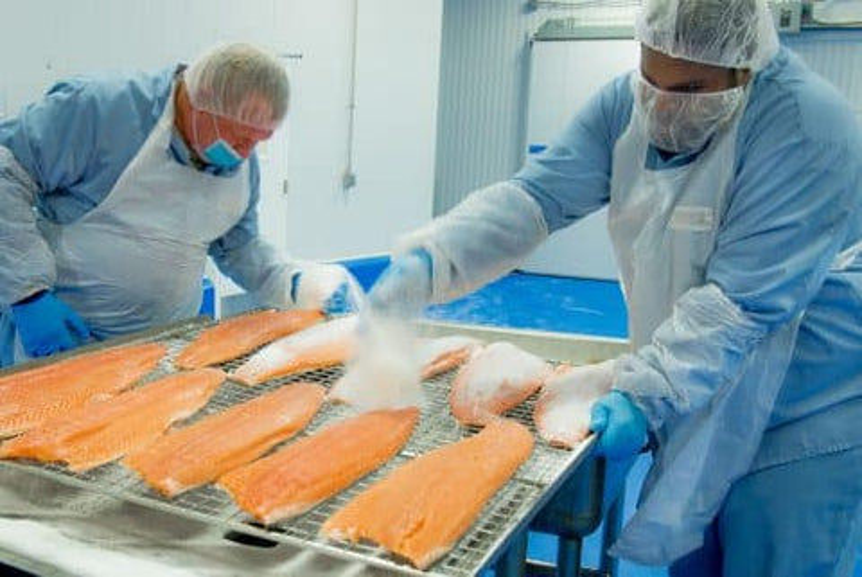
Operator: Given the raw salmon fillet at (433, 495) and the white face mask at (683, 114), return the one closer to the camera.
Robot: raw salmon fillet
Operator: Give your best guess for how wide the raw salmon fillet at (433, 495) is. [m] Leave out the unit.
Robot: 0.15
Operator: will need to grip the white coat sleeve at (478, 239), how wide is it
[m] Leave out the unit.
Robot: 0.19
